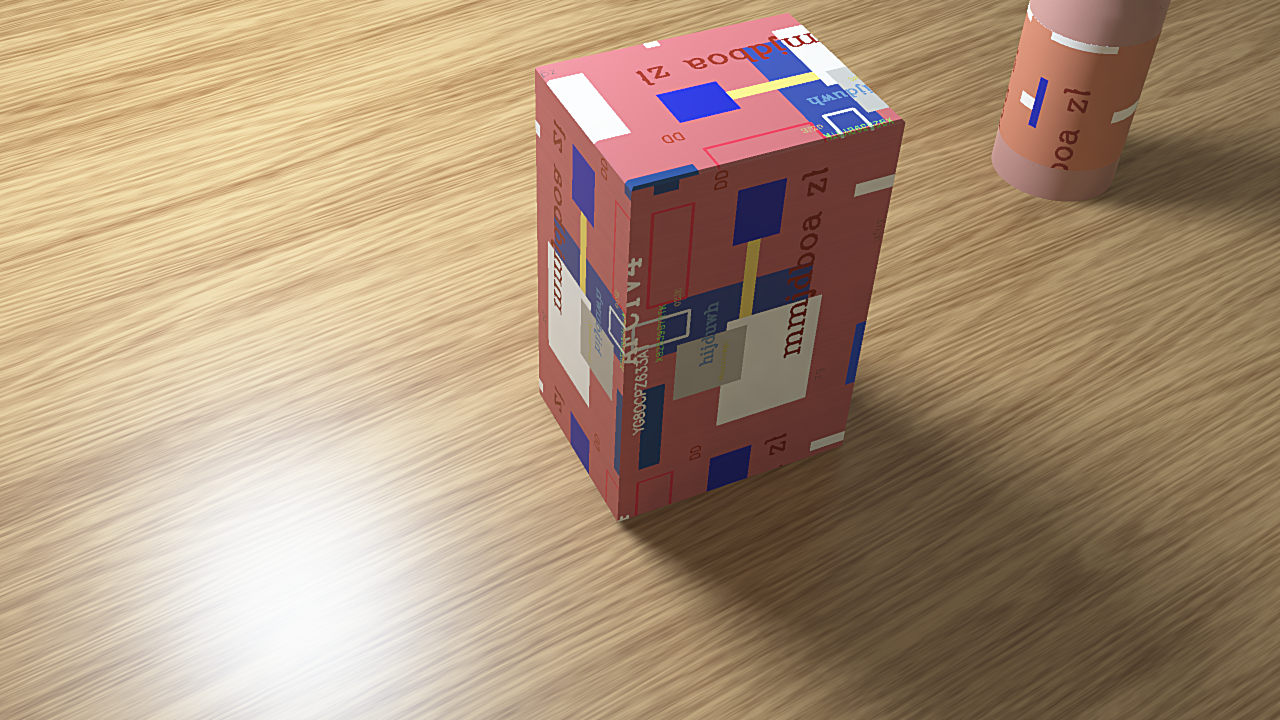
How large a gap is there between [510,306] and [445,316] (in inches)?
0.92

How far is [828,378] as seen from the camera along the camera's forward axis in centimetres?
43.5

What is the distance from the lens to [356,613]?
0.406 m

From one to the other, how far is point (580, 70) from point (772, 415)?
0.397 ft

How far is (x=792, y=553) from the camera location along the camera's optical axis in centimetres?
42.9

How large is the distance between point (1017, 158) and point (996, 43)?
0.372ft

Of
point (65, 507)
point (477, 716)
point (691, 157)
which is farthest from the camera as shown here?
point (65, 507)

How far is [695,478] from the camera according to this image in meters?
0.437

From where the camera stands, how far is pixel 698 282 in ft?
1.250

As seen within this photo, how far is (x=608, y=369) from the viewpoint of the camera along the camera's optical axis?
0.402 m

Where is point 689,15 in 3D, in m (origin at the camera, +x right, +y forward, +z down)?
(0.023, 0.664, -0.161)

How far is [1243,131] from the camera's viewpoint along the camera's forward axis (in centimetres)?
60.9

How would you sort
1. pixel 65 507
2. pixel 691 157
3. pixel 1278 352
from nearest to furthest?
pixel 691 157
pixel 65 507
pixel 1278 352

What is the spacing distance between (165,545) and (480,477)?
3.78 inches

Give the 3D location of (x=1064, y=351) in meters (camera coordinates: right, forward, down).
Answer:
(0.150, 0.501, -0.003)

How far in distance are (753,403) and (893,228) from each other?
15.3 cm

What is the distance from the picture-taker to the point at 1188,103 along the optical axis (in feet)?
2.047

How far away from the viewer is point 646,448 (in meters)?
0.417

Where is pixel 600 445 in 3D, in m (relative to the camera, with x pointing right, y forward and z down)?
(-0.012, 0.428, 0.026)

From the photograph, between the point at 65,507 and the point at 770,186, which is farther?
the point at 65,507

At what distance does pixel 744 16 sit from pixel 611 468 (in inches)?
12.35

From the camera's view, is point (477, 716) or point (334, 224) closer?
point (477, 716)

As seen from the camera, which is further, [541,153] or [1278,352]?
[1278,352]
